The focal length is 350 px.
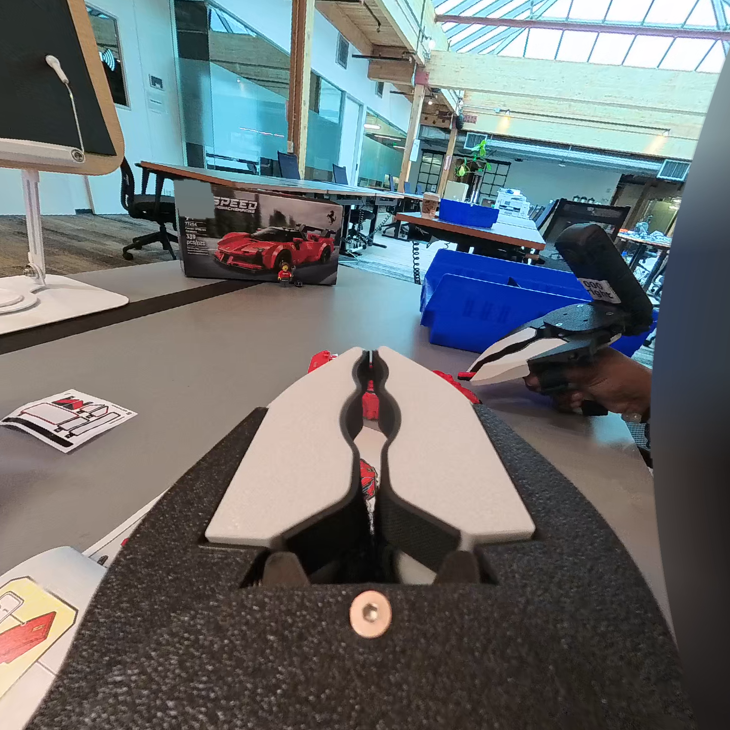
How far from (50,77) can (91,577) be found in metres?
0.491

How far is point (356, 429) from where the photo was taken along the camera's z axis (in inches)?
4.09

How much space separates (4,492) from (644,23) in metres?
8.058

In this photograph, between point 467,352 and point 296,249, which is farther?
point 296,249

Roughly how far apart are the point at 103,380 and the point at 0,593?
20.3 cm

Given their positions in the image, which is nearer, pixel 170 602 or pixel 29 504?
pixel 170 602

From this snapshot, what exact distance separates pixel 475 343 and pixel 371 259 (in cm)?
416.6

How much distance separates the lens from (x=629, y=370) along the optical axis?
0.324m

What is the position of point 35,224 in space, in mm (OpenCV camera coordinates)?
(-383, -165, 416)

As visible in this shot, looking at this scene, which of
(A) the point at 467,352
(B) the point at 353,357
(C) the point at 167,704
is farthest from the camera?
(A) the point at 467,352

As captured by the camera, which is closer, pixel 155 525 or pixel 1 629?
pixel 155 525

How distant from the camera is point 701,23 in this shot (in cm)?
468.4

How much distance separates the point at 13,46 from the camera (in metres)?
0.342

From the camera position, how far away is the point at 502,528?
0.208 feet

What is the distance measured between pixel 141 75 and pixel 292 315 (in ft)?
18.146

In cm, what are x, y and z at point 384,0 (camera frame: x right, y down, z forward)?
(28.0, -504.0, 487.9)

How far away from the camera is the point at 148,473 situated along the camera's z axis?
0.732ft

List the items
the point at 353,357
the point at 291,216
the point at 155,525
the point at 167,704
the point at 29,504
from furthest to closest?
the point at 291,216
the point at 29,504
the point at 353,357
the point at 155,525
the point at 167,704

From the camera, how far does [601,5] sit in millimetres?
5019

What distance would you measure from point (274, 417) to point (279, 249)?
1.910ft

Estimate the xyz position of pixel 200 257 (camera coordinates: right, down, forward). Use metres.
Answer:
(-0.272, -0.180, 0.584)

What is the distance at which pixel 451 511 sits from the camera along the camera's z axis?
67 millimetres

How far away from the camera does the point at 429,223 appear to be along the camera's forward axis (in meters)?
1.765
